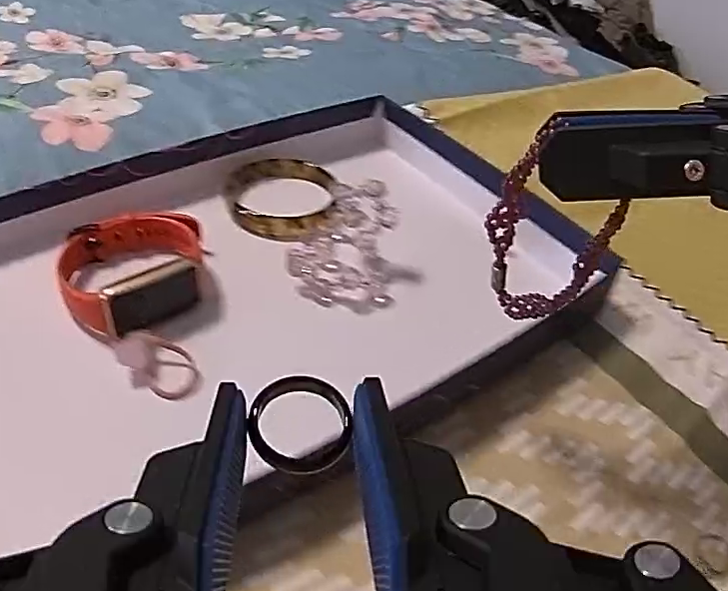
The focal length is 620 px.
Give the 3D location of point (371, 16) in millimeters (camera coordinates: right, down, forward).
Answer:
(19, -427, 879)

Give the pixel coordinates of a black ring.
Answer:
(301, 421)

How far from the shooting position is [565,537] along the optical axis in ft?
0.663

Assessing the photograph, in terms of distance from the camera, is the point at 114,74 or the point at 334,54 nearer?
the point at 114,74

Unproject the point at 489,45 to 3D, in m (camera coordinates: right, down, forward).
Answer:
(0.187, -0.353, 0.818)

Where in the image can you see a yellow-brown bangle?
(281, 197)

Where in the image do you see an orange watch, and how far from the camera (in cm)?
(131,280), 23.3 cm

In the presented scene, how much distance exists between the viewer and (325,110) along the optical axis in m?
0.353

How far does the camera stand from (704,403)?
251mm

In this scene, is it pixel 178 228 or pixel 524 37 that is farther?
pixel 524 37

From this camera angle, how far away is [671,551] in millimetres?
73

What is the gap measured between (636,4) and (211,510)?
1887mm

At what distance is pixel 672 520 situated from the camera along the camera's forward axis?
0.208 m

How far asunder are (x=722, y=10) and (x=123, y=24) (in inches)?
60.99

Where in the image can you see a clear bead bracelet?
[351,250]

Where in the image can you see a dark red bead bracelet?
(540, 250)

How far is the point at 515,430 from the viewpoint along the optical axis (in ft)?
0.777

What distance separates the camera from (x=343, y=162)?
0.368m

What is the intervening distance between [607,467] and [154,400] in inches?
7.08

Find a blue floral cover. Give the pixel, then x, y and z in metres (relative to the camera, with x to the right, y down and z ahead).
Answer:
(51, 30), at (-0.410, -0.349, 0.684)

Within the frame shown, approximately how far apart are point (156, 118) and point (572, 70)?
0.569 m

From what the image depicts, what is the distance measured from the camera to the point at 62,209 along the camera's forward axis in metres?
0.278

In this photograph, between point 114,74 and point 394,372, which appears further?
point 114,74
